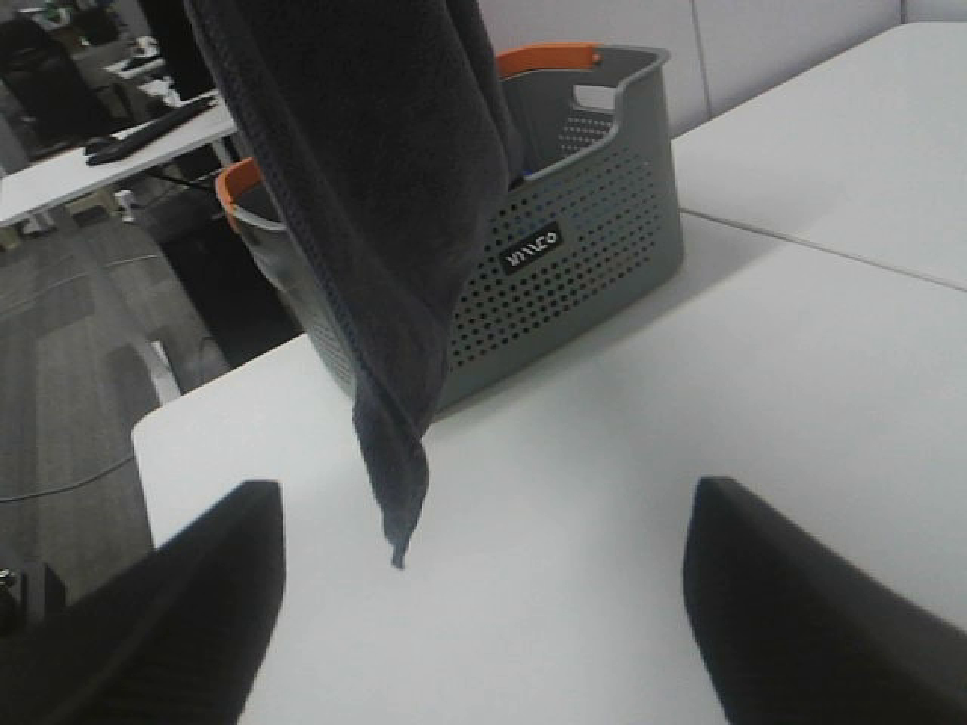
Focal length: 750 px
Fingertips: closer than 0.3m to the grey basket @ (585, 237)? No
